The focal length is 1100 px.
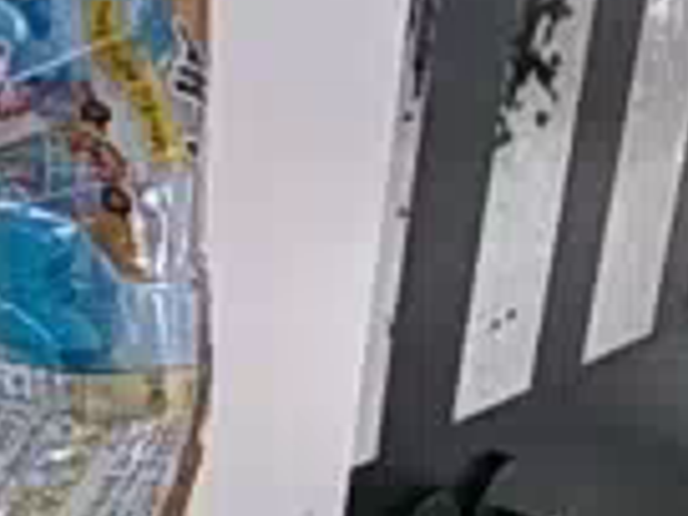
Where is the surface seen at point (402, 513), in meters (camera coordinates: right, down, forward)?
(0.115, 0.552, 2.420)

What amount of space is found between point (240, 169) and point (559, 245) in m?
2.423

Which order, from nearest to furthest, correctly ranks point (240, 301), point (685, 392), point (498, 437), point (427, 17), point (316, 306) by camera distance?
point (240, 301) < point (316, 306) < point (427, 17) < point (498, 437) < point (685, 392)

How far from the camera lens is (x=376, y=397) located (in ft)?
7.232

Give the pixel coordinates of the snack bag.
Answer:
[63, 513]

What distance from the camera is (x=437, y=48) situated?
2.117 m

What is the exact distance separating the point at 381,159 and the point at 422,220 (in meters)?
1.672

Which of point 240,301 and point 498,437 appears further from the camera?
point 498,437

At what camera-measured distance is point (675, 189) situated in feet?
11.397

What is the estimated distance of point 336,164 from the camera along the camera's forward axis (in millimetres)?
509

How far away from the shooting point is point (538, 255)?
2727 millimetres

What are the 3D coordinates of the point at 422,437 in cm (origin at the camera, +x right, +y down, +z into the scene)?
(15.7, 38.6, 241.8)

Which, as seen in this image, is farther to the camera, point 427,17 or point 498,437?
point 498,437

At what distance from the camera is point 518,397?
2816mm

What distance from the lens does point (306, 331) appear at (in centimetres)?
52.0

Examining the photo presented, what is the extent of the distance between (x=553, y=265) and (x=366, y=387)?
832mm

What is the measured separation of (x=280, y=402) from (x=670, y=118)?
2.976 metres

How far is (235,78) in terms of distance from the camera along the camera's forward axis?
1.430 feet
